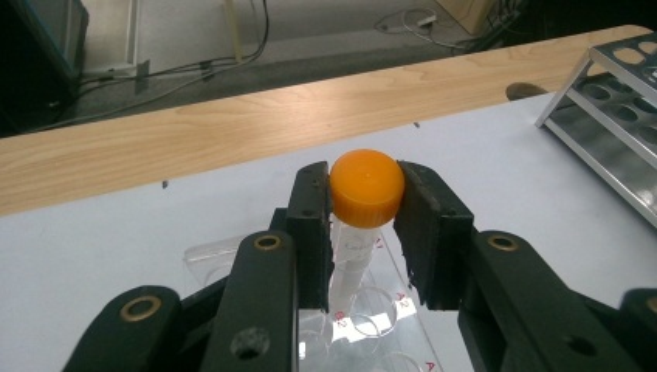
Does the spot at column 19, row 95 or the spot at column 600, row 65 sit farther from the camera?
spot at column 19, row 95

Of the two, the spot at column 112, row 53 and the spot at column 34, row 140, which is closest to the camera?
spot at column 34, row 140

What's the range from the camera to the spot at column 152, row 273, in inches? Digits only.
7.7

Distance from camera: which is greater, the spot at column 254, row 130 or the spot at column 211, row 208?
spot at column 254, row 130

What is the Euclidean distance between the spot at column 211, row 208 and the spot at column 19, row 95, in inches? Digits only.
51.3

